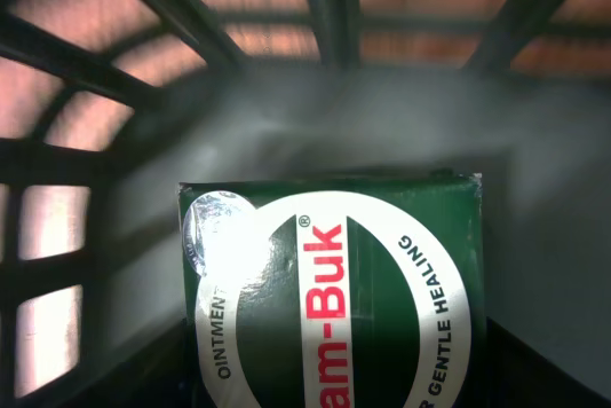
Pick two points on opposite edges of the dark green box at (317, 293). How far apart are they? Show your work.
True size ≈ 5.6 cm
Opposite edges: (185, 297), (483, 289)
Apparent size = sqrt((483 - 185)^2 + (297 - 289)^2) = 298 px
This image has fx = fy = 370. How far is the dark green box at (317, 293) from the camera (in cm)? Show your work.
Distance from the camera = focal length * true size / apparent size = 370 * 5.6 / 298 = 7.0 cm
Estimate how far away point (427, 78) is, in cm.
10.0
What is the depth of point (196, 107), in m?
0.107
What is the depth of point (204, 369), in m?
0.070
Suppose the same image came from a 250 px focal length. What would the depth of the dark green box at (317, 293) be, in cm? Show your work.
Distance from the camera = focal length * true size / apparent size = 250 * 5.6 / 298 = 4.7 cm
